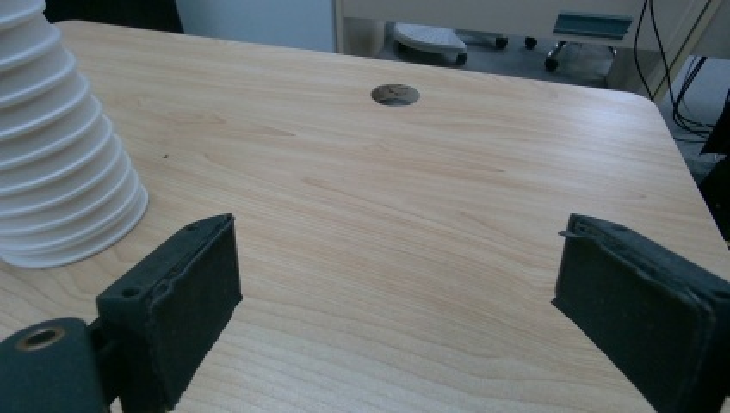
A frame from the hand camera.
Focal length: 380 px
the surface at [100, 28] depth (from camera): 54cm
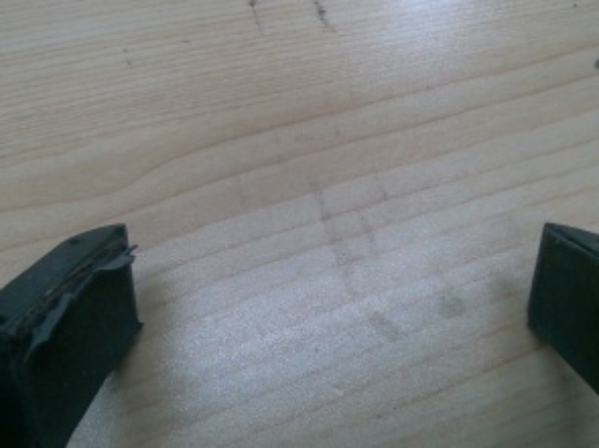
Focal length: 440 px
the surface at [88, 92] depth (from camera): 13cm
